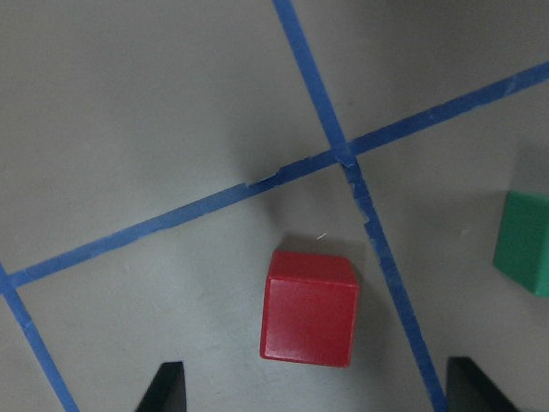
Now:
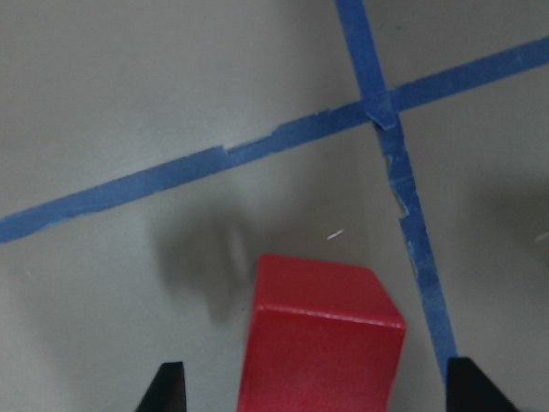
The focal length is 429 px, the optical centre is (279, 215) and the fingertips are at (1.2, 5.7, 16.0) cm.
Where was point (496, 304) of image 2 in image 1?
[438, 279]
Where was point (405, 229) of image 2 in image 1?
[368, 230]
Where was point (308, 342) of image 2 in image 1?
[300, 299]
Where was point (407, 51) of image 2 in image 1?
[357, 117]
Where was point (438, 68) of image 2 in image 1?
[378, 126]
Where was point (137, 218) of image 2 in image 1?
[194, 231]
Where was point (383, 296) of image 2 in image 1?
[348, 271]
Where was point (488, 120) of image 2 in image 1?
[415, 157]
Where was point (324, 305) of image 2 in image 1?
[309, 276]
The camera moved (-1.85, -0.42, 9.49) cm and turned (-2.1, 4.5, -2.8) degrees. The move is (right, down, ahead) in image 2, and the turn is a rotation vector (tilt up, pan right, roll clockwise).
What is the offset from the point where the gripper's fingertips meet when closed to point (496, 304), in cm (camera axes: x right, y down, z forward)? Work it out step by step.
In image 1: (438, 279)
Lens distortion: small
Without the rotation = (438, 279) rotated by (2.1, -4.5, 2.8) degrees = (397, 268)
Shift in x = 397 - 496 = -99 px
Pixels from centre = 397 - 279 = 118 px
Depth = (focal length * move right - pixels from centre * move ahead) / shift = (429 * (-1.85) - 118 * 9.49) / (-99) = (-793.65 - 1119.82) / (-99) = -1913.47 / (-99) = 19.3 cm
Right of the camera = (x - centre x) * depth / focal length = (496 - 279) * 19.3 / 429 = 9.8 cm
Down from the camera = (y - centre y) * depth / focal length = (304 - 215) * 19.3 / 429 = 4.0 cm
Offset = (right, down, depth) - fingertips = (9.8, 4.0, 19.3) - (1.2, 5.7, 16.0) = (8.6, -1.7, 3.3) cm
Between the fingers? no
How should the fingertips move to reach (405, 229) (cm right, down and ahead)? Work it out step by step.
In image 1: (368, 230)
Lens distortion: small
Without the rotation = (368, 230) rotated by (2.1, -4.5, 2.8) degrees = (333, 218)
Shift in x = 333 - 405 = -72 px
Pixels from centre = 333 - 279 = 54 px
Depth = (focal length * move right - pixels from centre * move ahead) / shift = (429 * (-1.85) - 54 * 9.49) / (-72) = (-793.65 - 512.46) / (-72) = -1306.11 / (-72) = 18.1 cm
Right of the camera = (x - centre x) * depth / focal length = (405 - 279) * 18.1 / 429 = 5.3 cm
Down from the camera = (y - centre y) * depth / focal length = (229 - 215) * 18.1 / 429 = 0.6 cm
Offset = (right, down, depth) - fingertips = (5.3, 0.6, 18.1) - (1.2, 5.7, 16.0) = (4.1, -5.1, 2.1) cm
Between the fingers? no
